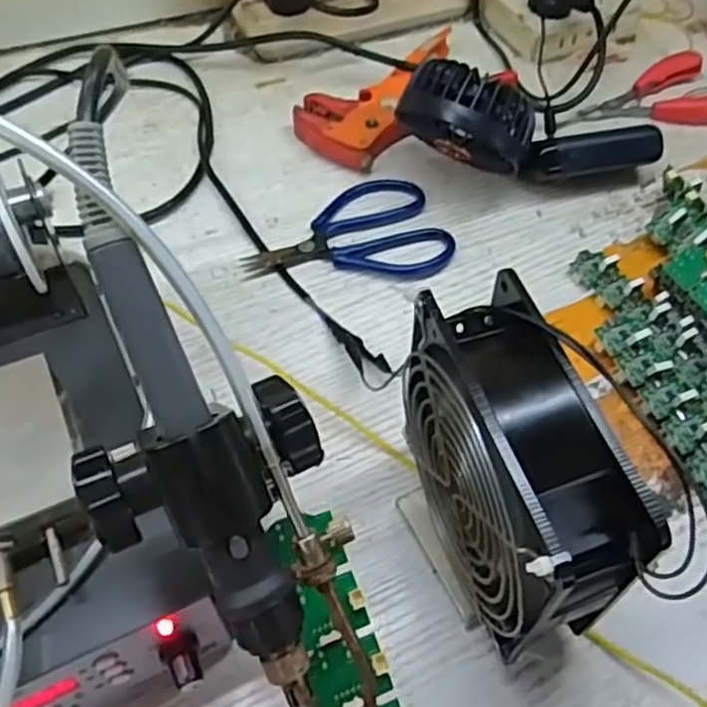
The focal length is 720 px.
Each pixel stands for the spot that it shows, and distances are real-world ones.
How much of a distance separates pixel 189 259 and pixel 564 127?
0.293 m

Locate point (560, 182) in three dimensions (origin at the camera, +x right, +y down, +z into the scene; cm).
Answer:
(14.4, -11.9, 48.2)

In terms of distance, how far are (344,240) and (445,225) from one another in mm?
69

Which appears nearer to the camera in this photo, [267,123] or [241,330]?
[241,330]

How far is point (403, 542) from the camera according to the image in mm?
343

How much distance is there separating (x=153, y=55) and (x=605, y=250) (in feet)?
1.203

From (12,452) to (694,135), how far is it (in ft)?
1.640

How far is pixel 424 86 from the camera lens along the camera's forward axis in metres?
0.432

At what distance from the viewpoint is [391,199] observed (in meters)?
0.474

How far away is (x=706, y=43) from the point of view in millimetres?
591

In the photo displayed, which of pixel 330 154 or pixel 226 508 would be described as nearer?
pixel 226 508

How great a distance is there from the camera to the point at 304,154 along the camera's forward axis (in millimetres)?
499

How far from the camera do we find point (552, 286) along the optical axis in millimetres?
439

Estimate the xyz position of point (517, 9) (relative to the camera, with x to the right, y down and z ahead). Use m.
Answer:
(0.132, -0.275, 0.560)

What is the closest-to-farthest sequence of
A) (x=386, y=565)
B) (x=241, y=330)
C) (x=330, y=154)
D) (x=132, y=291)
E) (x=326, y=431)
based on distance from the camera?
(x=132, y=291) < (x=386, y=565) < (x=326, y=431) < (x=241, y=330) < (x=330, y=154)

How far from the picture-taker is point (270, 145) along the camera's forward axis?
506mm

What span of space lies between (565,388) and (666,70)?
41.9 centimetres

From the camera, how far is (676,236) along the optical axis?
43.2cm

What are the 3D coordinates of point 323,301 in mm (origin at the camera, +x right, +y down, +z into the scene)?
(-16, -31, 426)

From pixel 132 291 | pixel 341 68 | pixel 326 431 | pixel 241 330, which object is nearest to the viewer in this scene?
pixel 132 291

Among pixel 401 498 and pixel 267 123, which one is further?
pixel 267 123

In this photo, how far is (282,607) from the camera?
20.6 centimetres

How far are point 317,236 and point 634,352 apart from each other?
0.202 meters
